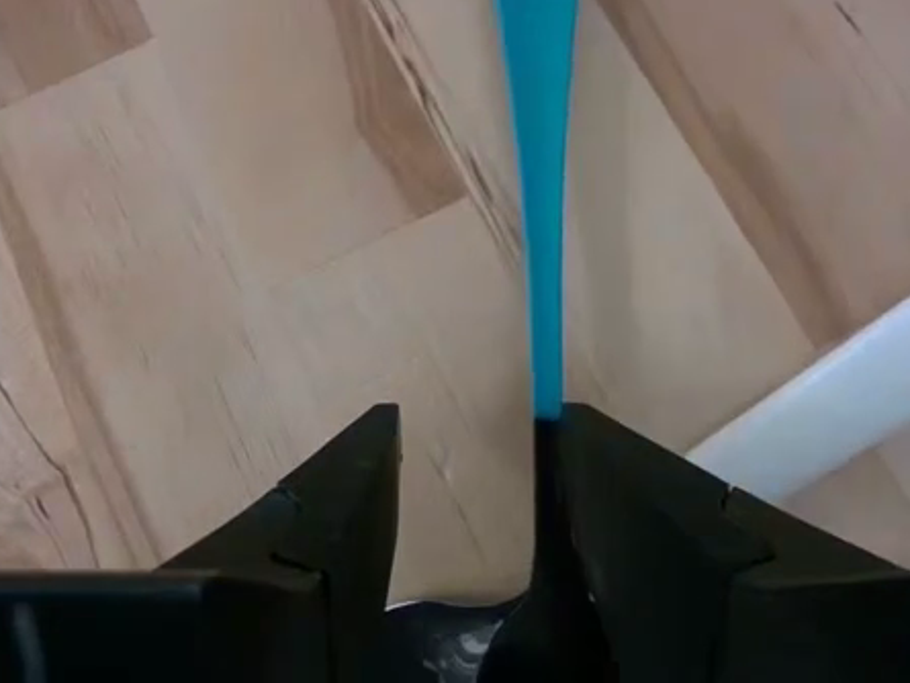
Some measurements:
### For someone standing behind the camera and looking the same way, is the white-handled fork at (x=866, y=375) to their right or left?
Right

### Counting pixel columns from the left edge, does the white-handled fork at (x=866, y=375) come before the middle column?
No

